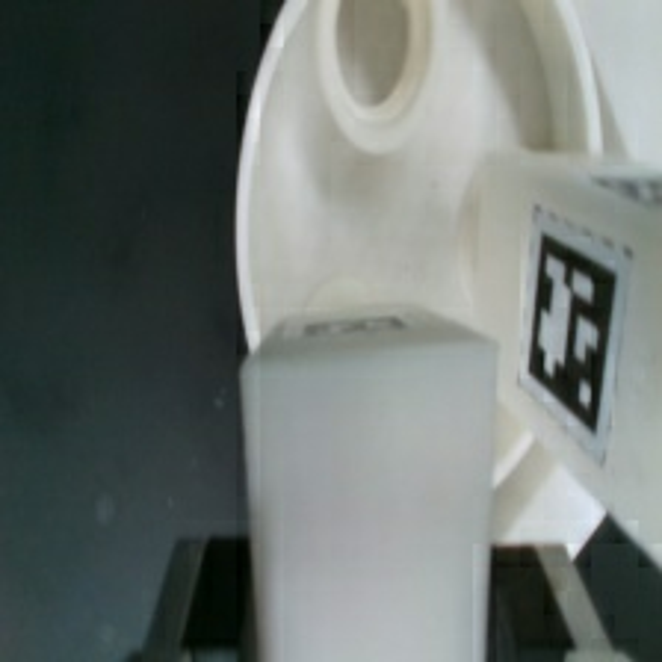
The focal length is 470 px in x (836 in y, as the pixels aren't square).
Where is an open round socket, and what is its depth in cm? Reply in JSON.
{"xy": [373, 66], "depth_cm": 13.6}
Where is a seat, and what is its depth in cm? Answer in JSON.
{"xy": [326, 223], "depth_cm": 14.4}
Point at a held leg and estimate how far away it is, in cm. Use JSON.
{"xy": [367, 474], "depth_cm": 7.3}
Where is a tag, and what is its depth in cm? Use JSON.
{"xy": [580, 297], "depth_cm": 9.8}
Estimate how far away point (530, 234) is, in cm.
11.0
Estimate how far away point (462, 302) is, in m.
0.15
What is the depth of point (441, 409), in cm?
7.3
